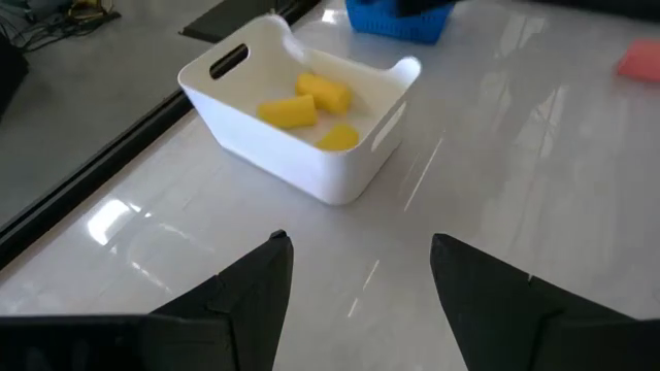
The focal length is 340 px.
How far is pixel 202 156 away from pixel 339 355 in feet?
0.811

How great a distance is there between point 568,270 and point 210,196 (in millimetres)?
324

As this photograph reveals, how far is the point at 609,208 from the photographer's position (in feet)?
0.987

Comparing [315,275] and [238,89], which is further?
[238,89]

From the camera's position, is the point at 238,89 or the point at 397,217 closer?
the point at 397,217

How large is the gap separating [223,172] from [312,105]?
0.386ft

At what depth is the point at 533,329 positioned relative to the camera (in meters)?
0.060

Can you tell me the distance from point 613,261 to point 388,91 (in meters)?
0.245

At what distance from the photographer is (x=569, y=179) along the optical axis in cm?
32.2

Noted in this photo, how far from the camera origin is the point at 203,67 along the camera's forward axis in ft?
1.089

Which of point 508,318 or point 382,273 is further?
point 382,273

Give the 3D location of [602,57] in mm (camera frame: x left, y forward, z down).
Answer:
(-353, 432, -172)

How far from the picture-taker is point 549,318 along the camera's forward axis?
57 mm

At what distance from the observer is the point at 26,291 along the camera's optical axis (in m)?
0.280

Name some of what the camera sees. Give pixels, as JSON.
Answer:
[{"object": "clear bin", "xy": [308, 164]}]

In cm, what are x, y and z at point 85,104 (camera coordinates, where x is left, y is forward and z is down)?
(128.4, 171.0, -43.5)

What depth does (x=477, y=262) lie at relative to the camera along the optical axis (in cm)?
8.2

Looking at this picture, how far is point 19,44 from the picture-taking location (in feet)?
6.911
